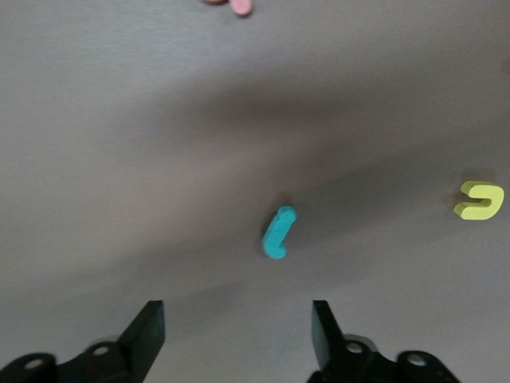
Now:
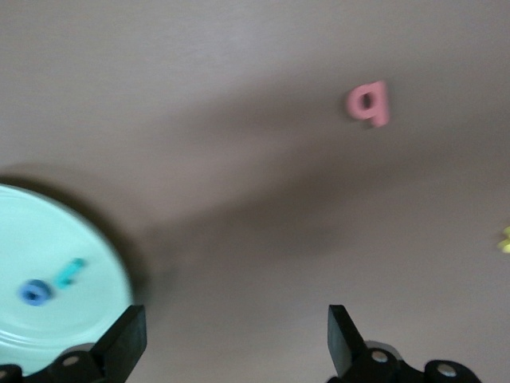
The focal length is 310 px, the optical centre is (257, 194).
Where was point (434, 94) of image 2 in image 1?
out of view
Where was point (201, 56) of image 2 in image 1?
out of view
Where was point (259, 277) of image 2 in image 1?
[107, 271]
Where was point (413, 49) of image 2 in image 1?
out of view
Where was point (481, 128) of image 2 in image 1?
[409, 24]
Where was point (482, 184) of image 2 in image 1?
[418, 119]
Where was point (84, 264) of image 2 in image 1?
out of view
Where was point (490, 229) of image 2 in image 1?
[435, 189]
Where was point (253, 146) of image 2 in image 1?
[46, 60]
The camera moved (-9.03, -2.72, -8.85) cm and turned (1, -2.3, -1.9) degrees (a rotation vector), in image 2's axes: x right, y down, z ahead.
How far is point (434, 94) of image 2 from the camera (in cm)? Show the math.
Same point in image 1: out of view, so can't triangulate
Estimated depth ≈ 22.8 cm
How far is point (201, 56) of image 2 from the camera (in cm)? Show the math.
Same point in image 1: out of view, so can't triangulate
Estimated depth ≈ 21.6 cm
